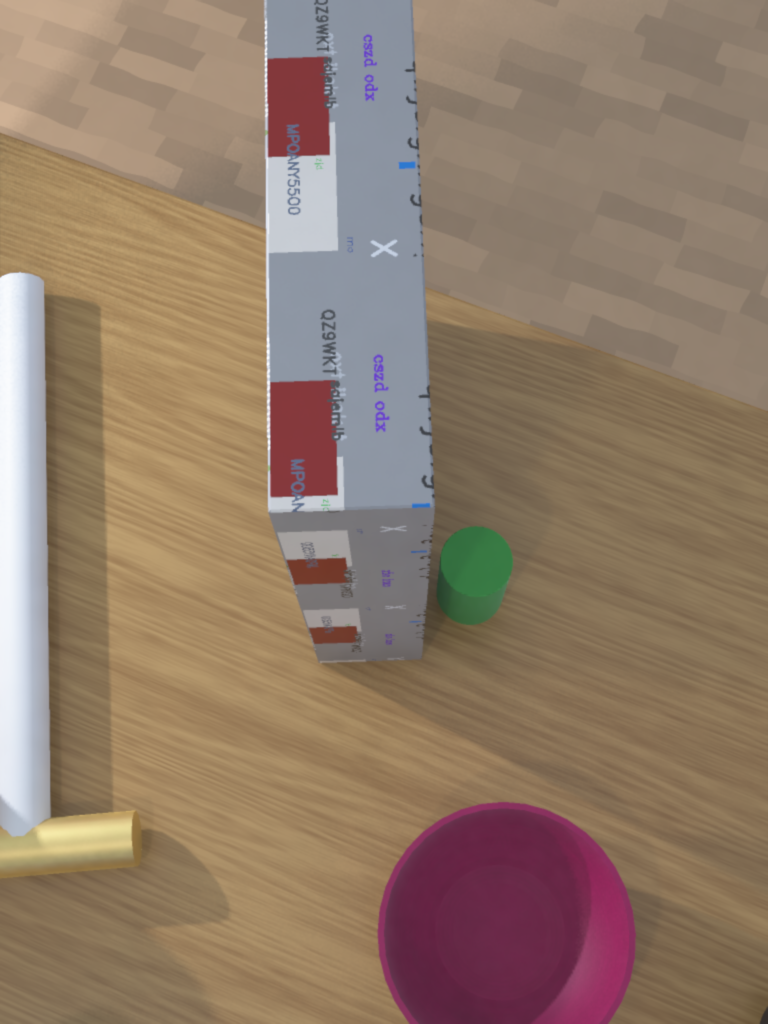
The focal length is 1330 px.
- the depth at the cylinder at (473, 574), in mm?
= 637
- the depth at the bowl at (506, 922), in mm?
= 652
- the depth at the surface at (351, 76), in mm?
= 472
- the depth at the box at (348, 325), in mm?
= 445
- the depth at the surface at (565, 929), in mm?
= 649
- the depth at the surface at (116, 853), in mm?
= 643
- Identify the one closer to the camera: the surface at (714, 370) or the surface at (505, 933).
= surface at (505, 933)
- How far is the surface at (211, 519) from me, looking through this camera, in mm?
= 716
